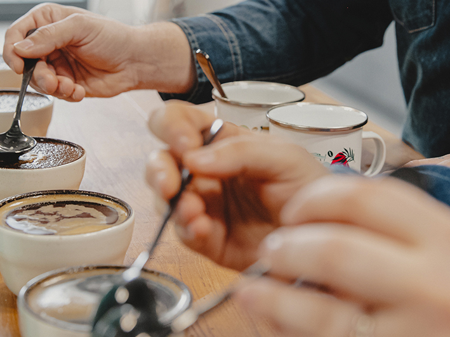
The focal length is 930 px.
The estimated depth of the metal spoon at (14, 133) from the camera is thirty inches.
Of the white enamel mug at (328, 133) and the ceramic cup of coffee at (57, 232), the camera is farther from the white enamel mug.
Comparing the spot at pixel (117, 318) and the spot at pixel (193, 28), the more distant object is the spot at pixel (193, 28).
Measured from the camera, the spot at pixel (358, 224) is seventeen inches away.
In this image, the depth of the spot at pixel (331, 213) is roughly seventeen inches.
